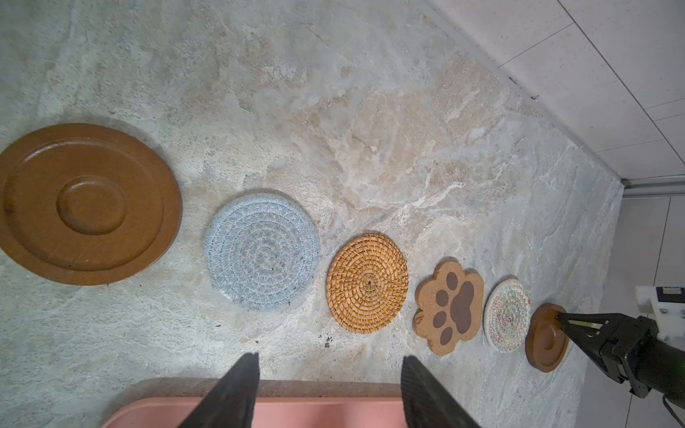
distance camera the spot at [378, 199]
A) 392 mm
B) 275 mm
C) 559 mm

B

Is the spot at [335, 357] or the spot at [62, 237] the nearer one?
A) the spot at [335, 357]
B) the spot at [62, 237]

B

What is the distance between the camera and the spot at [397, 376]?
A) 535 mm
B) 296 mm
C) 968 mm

B

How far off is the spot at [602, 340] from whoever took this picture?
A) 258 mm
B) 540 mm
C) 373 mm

C

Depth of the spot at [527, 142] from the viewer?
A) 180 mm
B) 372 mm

B

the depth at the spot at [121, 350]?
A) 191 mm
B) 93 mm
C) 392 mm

A

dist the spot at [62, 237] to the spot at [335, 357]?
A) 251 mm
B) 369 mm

A

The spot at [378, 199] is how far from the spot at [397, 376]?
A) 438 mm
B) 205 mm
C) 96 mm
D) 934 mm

B

